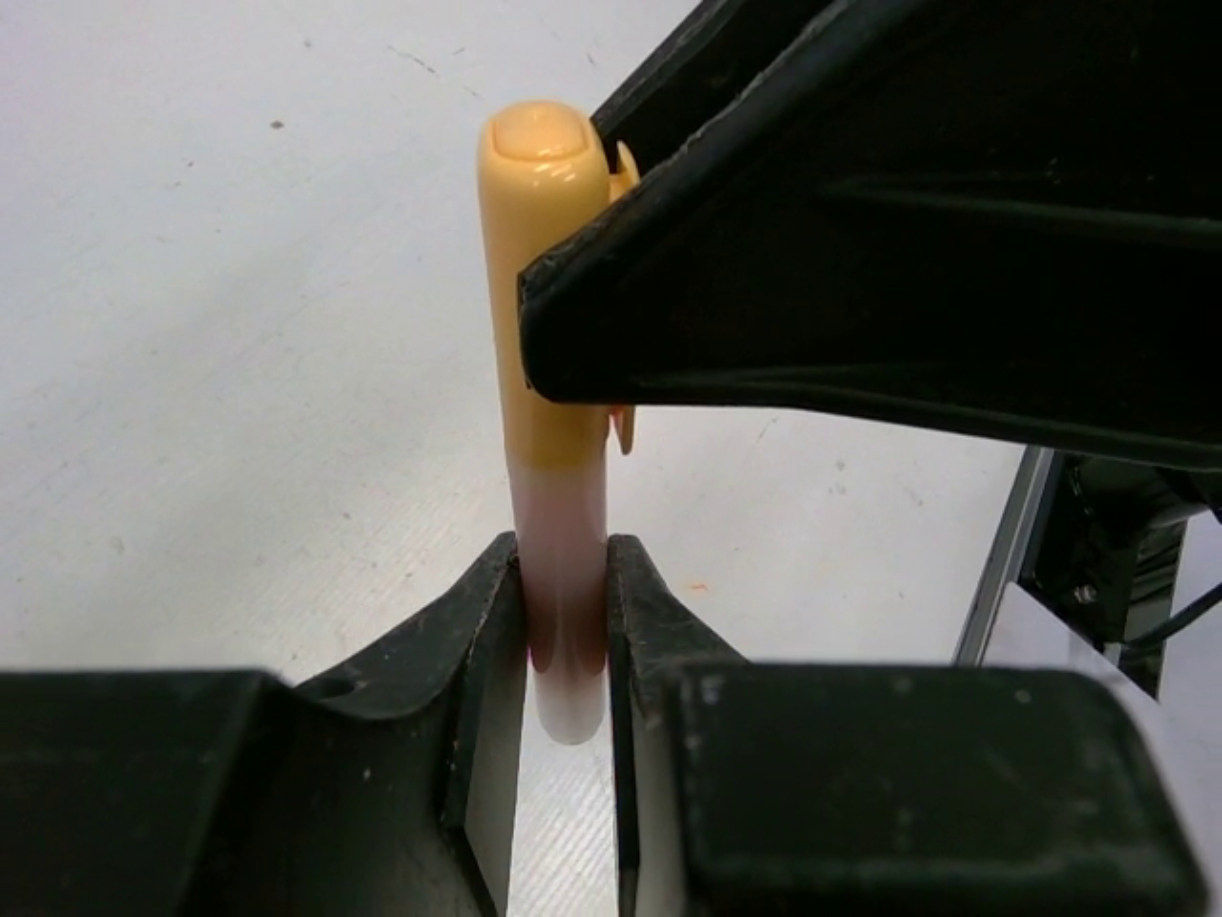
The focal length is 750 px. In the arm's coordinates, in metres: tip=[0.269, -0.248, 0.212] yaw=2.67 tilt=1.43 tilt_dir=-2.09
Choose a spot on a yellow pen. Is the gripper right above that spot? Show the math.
Yellow pen: pixel (545, 176)
Going straight down, the gripper lands at: (569, 549)
Error right in the image ~ -0.027 m
Error up in the image ~ 0.002 m
Image right, in the arm's axes = (cos(yaw), sin(yaw)) = (cos(2.67), sin(2.67)) = (-0.891, 0.454)
Image up, in the arm's axes = (-sin(yaw), cos(yaw)) = (-0.454, -0.891)
Move = error right * image right + error up * image up = -0.027 * (-0.891, 0.454) + 0.002 * (-0.454, -0.891) = (0.023, -0.014) m
Target = tip + move = (0.269, -0.248) + (0.023, -0.014) = (0.292, -0.262) m
Length of the move = sqrt(0.023**2 + (-0.014)**2) = 0.027 m
Lined up (within 0.02 m)? 0.027 >= 0.02, so no
